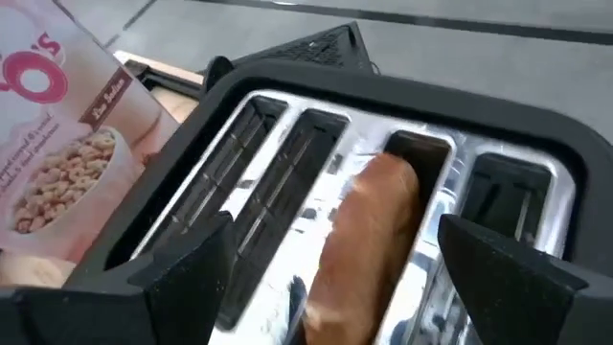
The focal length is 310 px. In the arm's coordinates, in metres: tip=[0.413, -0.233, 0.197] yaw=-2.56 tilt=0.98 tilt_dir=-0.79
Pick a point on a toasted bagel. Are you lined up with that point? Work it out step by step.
Toasted bagel: at (369, 230)
Where the gripper would land if lowered straight down: (347, 242)
Gap right in the image: about 0.009 m
Gap up in the image: about 0.003 m
Image right, in the arm's axes = (cos(yaw), sin(yaw)) = (cos(-2.56), sin(-2.56)) = (-0.836, -0.549)
Image up, in the arm's axes = (-sin(yaw), cos(yaw)) = (0.549, -0.836)
Move = gap right * image right + gap up * image up = 0.009 * (-0.836, -0.549) + 0.003 * (0.549, -0.836) = (-0.006, -0.007) m
Goal = tip + move = (0.413, -0.233) + (-0.006, -0.007) = (0.407, -0.240) m
Distance to move = sqrt((-0.006)^2 + (-0.007)^2) = 0.009 m
Lined up (within 0.02 m)? 0.009 < 0.02, so yes
